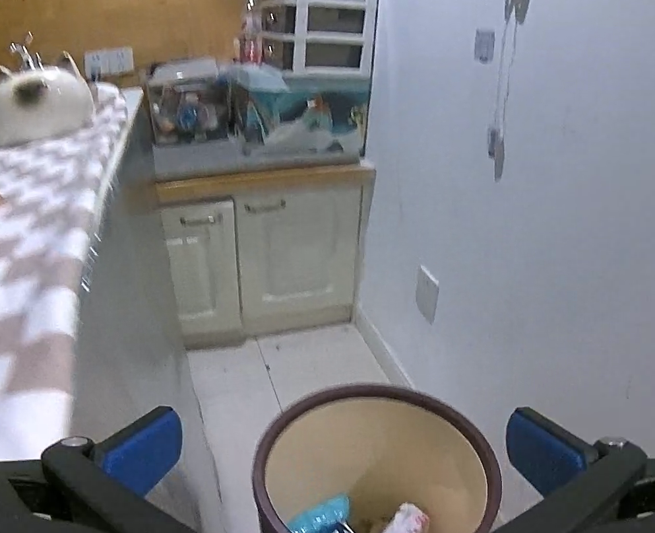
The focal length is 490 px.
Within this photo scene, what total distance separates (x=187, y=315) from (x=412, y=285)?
619mm

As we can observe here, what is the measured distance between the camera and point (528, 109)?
0.693 metres

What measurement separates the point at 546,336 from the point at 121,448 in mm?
734

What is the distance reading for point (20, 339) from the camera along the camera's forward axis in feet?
0.717

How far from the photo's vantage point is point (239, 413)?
1.185m

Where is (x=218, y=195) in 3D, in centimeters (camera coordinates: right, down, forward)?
(-27.1, -17.6, 119.1)

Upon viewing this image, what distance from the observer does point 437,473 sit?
1.800 feet

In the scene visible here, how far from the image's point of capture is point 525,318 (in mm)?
766

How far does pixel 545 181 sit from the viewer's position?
68.4cm

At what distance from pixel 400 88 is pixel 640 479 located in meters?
1.113

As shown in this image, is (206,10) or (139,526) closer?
(139,526)

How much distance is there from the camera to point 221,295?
1.333 meters

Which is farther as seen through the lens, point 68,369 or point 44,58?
point 44,58

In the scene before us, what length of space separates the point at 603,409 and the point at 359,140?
3.079 feet

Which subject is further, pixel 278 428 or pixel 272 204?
pixel 272 204

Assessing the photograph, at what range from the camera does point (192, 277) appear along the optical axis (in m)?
1.271

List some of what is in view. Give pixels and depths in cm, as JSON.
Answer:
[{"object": "cat", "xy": [35, 106], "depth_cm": 58.6}, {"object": "trash bin", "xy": [378, 450], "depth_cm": 59.1}]

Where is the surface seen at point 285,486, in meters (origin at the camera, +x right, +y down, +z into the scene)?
(-0.049, 0.252, 0.526)
